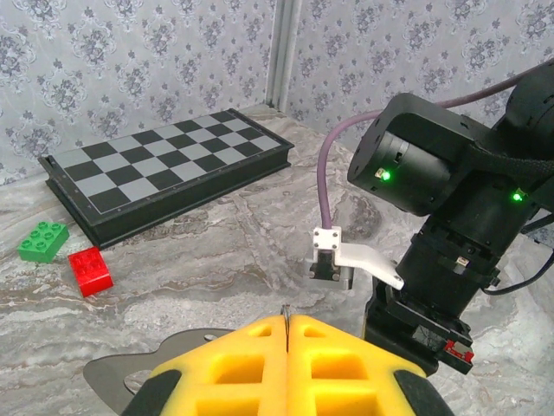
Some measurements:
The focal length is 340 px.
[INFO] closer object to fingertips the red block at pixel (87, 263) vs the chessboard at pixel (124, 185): The red block
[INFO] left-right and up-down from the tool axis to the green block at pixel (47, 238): Left 28.3 centimetres, down 13.3 centimetres
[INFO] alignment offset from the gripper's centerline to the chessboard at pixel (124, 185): Left 22.0 centimetres, down 10.0 centimetres
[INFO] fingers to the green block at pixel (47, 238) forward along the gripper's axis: 27.4 centimetres
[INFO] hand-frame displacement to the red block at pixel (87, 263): Left 22.3 centimetres, down 14.9 centimetres, forward 24.6 centimetres
